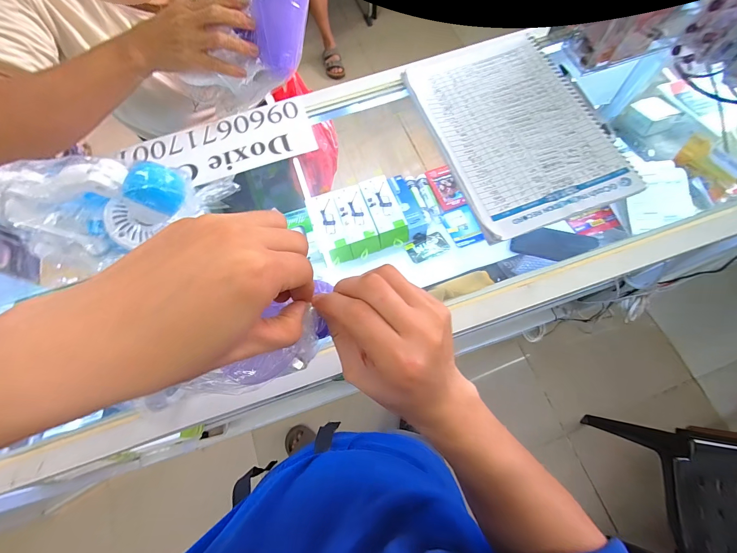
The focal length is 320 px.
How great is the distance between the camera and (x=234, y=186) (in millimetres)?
367

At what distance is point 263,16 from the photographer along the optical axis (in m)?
0.423

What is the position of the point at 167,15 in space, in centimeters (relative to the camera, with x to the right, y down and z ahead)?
(-25.2, -32.5, 40.1)

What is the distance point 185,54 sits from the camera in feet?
1.387

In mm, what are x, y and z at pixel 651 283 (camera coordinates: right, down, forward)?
(716, 19, 811)

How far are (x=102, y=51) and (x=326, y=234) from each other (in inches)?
15.90

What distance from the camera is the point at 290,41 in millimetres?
455

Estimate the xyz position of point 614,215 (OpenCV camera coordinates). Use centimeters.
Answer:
(50.9, -12.6, 66.5)

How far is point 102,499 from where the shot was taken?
1.285 meters

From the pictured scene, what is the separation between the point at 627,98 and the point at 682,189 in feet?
0.833

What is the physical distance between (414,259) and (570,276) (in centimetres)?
63.5

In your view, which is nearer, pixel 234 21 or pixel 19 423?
pixel 19 423

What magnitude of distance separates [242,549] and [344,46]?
2.445m

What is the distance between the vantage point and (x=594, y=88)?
0.742m

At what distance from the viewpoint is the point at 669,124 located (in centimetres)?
73.5

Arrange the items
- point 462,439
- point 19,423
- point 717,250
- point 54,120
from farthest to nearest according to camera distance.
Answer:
point 717,250
point 54,120
point 462,439
point 19,423

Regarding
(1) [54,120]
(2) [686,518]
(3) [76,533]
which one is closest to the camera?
(1) [54,120]

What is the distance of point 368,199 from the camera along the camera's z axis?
68.7 centimetres

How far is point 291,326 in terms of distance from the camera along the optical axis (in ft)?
0.652

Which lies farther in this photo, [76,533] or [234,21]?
[76,533]

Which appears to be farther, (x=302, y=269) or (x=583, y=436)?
(x=583, y=436)

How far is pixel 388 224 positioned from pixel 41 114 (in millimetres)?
519

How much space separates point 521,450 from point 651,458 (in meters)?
1.287
